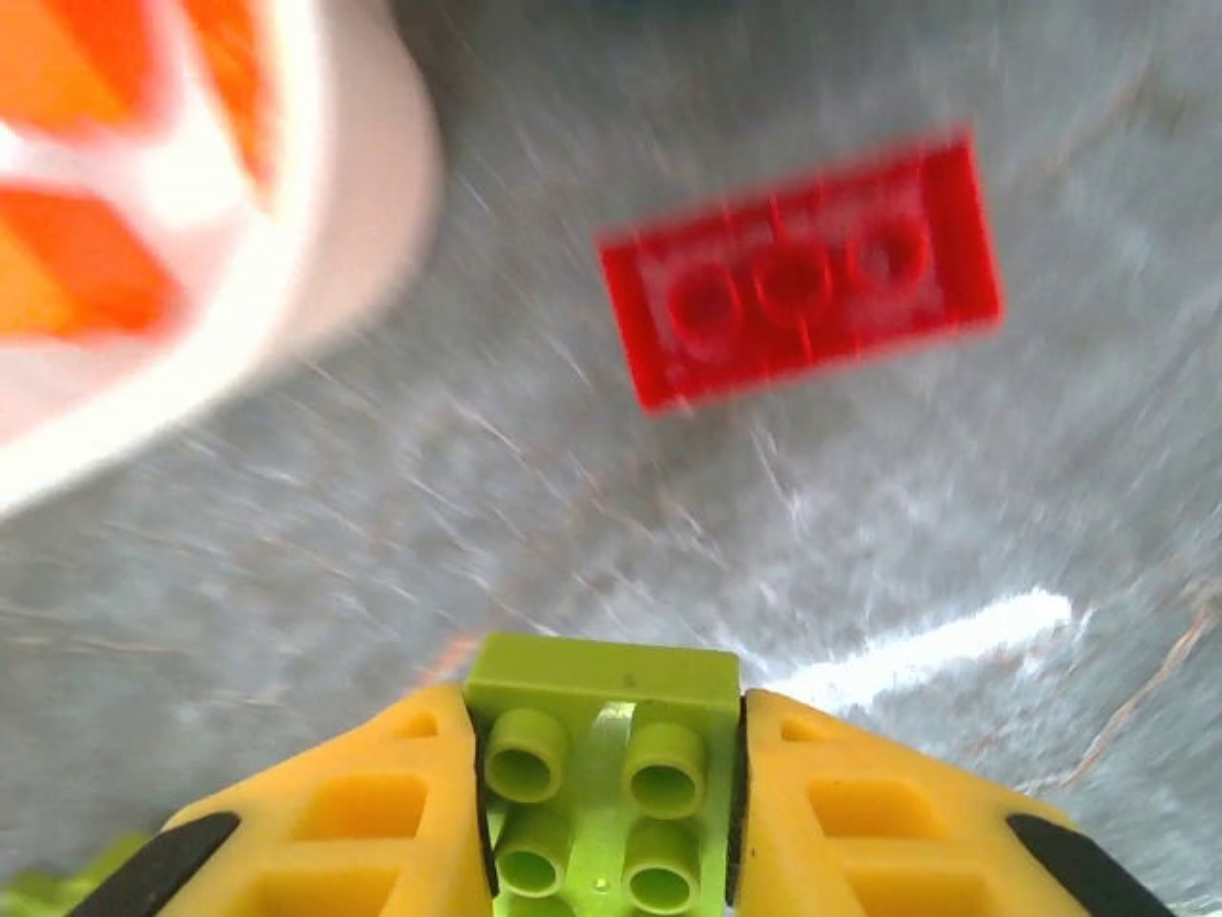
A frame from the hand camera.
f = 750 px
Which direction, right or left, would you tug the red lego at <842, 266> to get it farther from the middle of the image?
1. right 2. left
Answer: 1
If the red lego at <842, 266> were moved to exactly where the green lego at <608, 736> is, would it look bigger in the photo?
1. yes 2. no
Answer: 1
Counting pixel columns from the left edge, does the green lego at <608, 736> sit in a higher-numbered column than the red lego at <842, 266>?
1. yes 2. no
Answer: 2
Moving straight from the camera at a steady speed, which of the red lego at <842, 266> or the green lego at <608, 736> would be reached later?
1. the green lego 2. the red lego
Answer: 2
